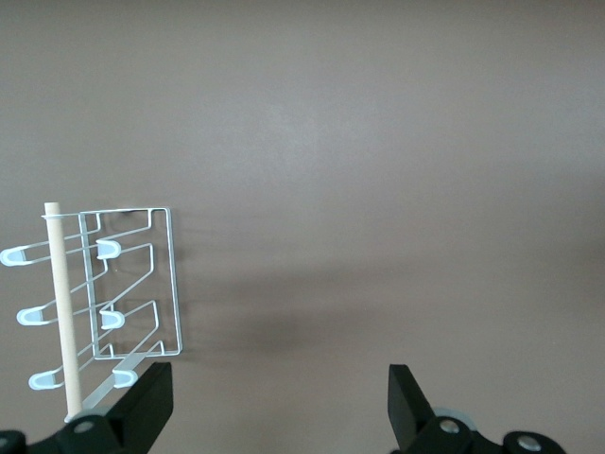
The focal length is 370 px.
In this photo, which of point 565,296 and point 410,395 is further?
point 565,296

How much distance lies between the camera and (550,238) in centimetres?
57.0

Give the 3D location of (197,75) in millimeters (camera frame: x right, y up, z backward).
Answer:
(-157, 225, -527)

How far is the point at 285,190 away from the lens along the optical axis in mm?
548

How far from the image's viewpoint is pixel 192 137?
53.6 cm

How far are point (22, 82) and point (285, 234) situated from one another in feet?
1.434

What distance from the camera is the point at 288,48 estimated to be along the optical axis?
52.6cm

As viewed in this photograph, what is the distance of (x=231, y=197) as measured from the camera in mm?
548

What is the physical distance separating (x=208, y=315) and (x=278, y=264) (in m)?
0.136

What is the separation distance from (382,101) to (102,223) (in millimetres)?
456

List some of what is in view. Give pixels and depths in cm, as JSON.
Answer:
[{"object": "rack", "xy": [134, 288], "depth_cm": 56.4}]

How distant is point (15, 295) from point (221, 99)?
0.438 metres

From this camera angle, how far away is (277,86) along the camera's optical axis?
0.531 metres

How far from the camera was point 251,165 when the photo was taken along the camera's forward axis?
543 millimetres

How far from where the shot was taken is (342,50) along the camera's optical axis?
52.8 cm

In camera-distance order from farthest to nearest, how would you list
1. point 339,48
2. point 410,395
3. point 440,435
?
point 339,48 > point 410,395 > point 440,435

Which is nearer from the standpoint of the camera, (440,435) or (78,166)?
(440,435)

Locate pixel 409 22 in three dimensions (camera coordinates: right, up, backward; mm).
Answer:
(151, 303, -527)
